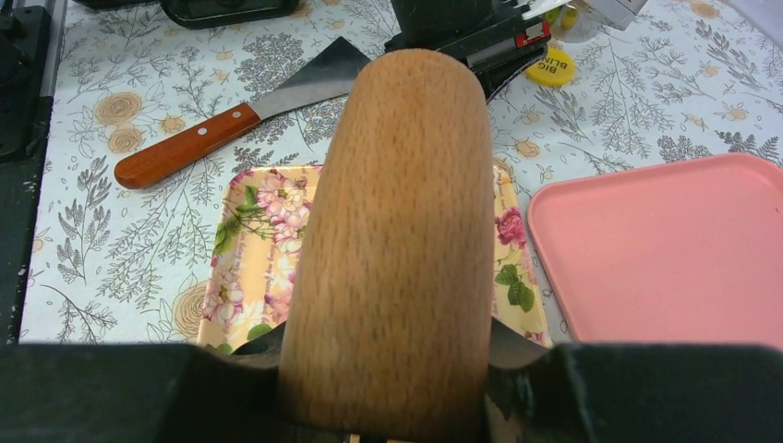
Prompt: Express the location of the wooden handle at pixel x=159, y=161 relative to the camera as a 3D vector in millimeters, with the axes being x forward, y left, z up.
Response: (301, 179, 49)

